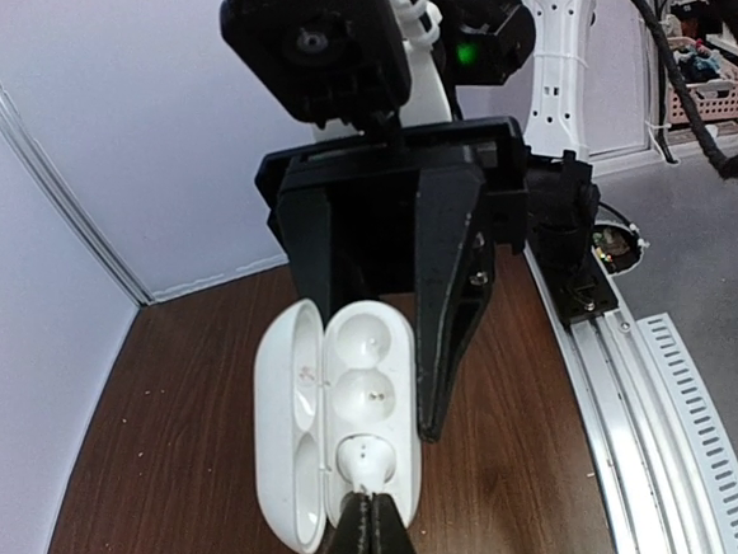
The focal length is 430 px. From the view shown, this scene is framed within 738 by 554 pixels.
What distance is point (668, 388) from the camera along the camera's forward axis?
0.33 metres

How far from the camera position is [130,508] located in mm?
429

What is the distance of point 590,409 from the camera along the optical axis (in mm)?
350

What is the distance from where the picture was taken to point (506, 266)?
1.719 feet

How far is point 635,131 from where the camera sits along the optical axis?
57.6cm

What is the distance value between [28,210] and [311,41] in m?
0.78

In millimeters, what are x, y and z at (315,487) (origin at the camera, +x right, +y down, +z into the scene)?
(-13, 52, 97)

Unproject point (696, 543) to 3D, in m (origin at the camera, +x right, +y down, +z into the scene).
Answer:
(0.262, 0.209, 0.224)

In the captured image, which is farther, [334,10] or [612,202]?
[612,202]

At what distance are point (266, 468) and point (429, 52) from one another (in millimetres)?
126

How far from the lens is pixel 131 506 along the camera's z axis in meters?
0.43

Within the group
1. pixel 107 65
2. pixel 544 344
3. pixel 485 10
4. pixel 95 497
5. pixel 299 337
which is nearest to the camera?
pixel 299 337

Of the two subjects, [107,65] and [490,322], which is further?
[107,65]

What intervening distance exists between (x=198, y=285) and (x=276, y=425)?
28.36 inches

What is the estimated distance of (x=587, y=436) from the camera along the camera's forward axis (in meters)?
0.33

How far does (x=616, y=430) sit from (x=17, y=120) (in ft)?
3.23

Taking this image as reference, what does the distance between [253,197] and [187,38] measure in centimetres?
28.1

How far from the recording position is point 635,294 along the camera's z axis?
1.365 feet

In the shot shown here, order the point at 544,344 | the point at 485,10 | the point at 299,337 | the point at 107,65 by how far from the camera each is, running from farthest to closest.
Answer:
the point at 107,65, the point at 544,344, the point at 485,10, the point at 299,337

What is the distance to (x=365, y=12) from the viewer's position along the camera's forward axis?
0.08m

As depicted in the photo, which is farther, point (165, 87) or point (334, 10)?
point (165, 87)

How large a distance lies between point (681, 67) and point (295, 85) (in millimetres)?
890

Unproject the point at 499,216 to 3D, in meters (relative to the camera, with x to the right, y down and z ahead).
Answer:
(0.050, -0.023, 0.157)
